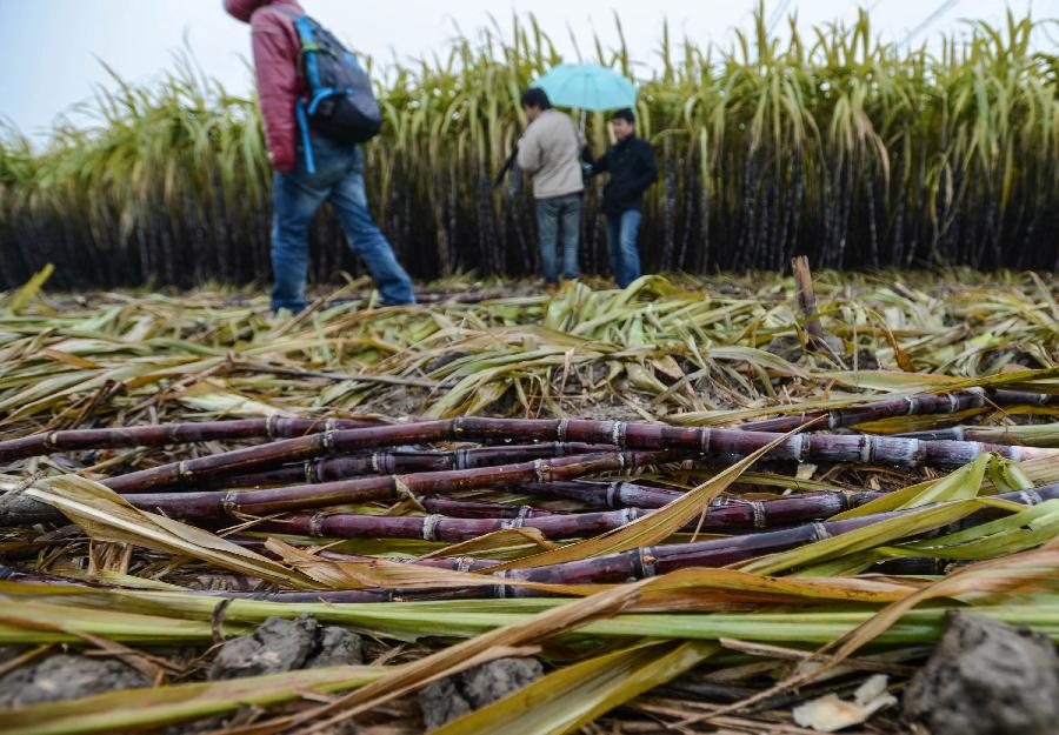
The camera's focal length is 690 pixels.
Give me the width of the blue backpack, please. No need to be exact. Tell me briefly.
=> The span of the blue backpack from edge to edge is 0.3 metres.
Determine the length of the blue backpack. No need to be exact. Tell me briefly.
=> The true length of the blue backpack, not its pixel size, is 0.5 metres.
